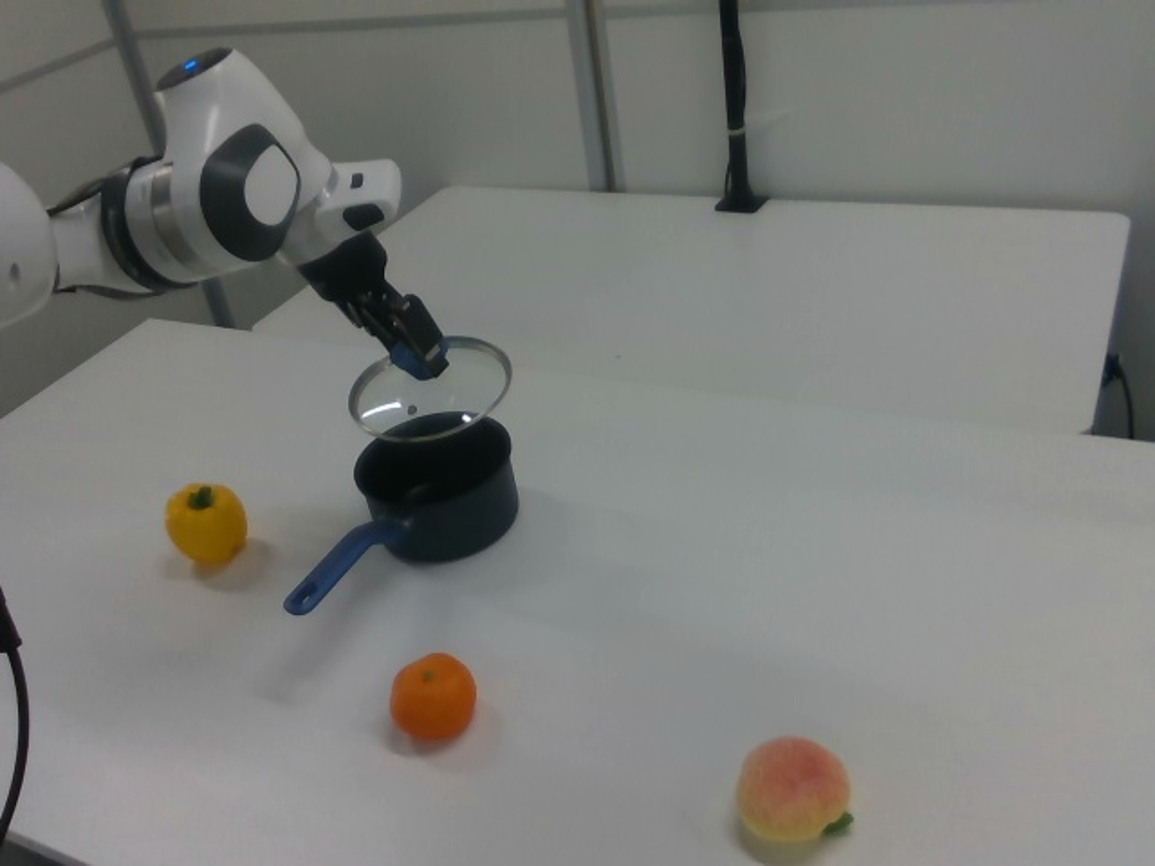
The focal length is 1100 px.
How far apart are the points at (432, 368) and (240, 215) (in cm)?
29.0
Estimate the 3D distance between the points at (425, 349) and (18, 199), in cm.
43.1
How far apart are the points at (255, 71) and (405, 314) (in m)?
0.24
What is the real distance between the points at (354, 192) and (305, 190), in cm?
4.1
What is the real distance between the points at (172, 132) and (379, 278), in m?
0.22
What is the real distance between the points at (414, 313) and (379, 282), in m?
0.04
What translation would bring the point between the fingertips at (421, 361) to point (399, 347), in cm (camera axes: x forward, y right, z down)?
1.4, -2.4, -1.6
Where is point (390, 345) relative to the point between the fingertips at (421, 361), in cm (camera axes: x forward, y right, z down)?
0.6, -3.2, -1.7
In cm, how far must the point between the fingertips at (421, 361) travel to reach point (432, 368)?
3.8
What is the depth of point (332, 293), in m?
0.99
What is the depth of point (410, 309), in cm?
99.1
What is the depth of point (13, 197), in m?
0.63
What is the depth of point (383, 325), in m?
1.02
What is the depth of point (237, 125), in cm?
84.6
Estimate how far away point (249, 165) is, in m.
0.83
